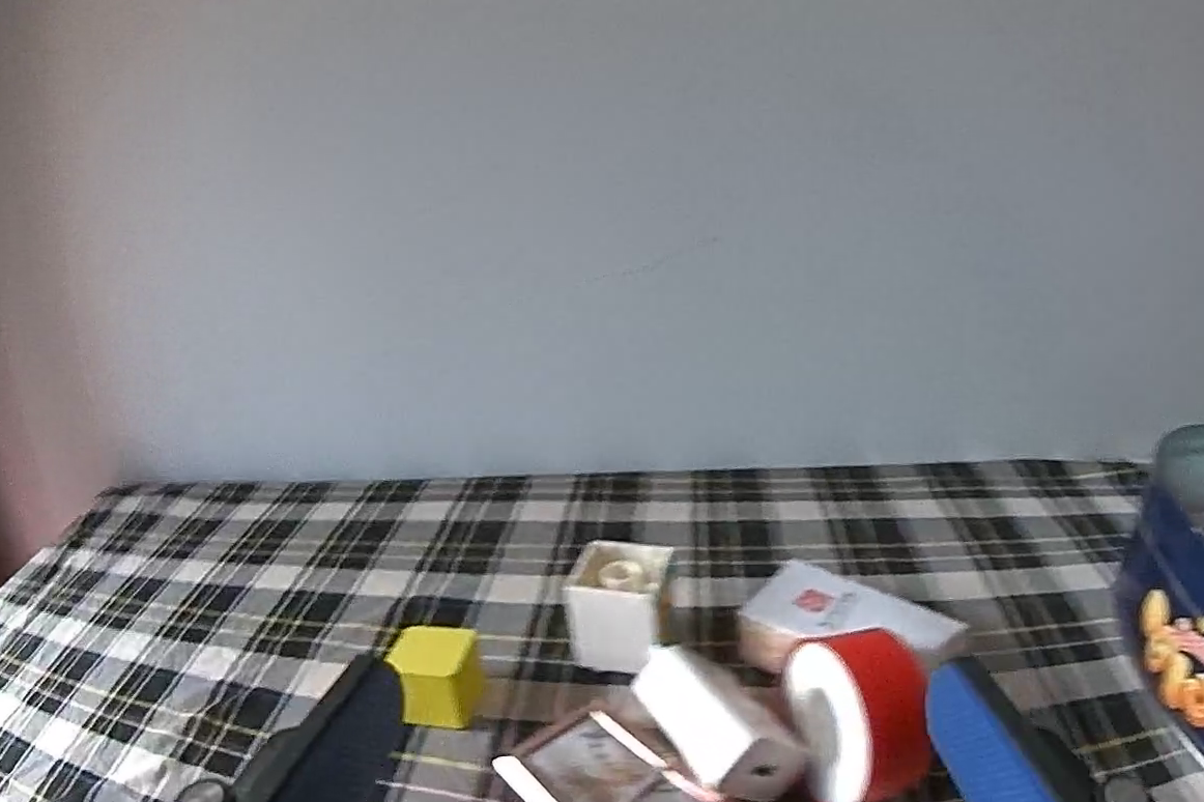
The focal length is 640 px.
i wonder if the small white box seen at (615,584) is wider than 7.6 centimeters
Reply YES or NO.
NO
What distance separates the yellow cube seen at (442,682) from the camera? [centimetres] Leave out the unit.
19.8
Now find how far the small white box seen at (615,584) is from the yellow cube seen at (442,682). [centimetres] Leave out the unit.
7.0
